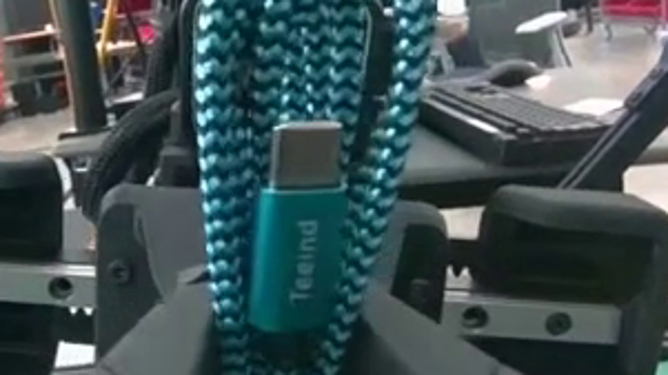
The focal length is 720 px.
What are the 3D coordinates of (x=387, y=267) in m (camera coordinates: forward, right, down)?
(0.145, 0.010, 0.016)

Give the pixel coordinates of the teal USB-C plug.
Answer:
[296, 227]

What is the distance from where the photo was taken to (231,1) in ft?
0.255

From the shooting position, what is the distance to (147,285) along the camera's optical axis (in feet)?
0.455

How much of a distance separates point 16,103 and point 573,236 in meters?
5.571

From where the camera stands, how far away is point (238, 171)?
83 mm

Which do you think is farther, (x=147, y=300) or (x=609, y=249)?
(x=609, y=249)

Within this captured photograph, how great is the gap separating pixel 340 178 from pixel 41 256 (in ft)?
0.350

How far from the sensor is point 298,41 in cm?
8.0

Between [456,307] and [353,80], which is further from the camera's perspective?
[456,307]

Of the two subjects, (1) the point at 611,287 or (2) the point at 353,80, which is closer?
(2) the point at 353,80

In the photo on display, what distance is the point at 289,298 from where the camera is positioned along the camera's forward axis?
86mm

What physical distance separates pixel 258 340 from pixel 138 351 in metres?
0.019

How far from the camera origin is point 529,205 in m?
0.168

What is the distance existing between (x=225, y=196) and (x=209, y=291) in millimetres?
17

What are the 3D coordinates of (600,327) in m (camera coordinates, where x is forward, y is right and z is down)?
(0.173, 0.058, 0.031)

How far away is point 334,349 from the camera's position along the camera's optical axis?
9.1 cm

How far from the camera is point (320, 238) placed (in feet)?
0.277
